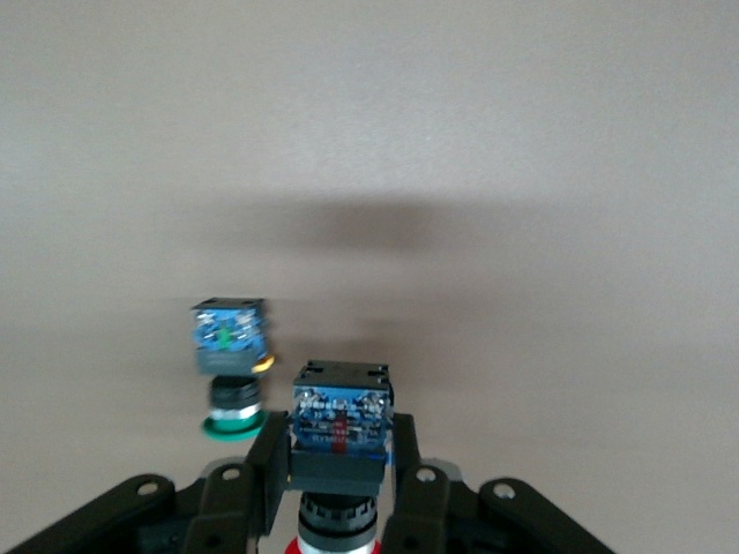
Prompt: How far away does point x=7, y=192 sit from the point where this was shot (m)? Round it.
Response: The camera is 0.26 meters from point x=7, y=192.

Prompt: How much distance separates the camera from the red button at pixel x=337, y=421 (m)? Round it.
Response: Approximately 0.15 meters.

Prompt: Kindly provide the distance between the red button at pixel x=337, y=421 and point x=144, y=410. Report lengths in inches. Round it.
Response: Roughly 8 inches.

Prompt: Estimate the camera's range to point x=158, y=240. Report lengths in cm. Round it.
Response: 26 centimeters.

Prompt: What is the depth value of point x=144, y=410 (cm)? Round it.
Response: Point x=144, y=410 sits about 28 centimeters away.

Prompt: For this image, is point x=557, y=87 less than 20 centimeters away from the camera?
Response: No.

